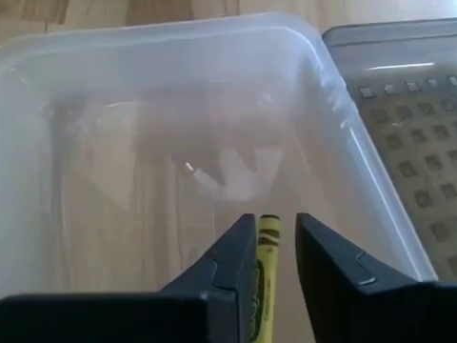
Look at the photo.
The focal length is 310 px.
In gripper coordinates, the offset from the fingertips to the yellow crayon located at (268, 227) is 0.1 centimetres to the left, 1.1 centimetres down and 1.6 centimetres forward.
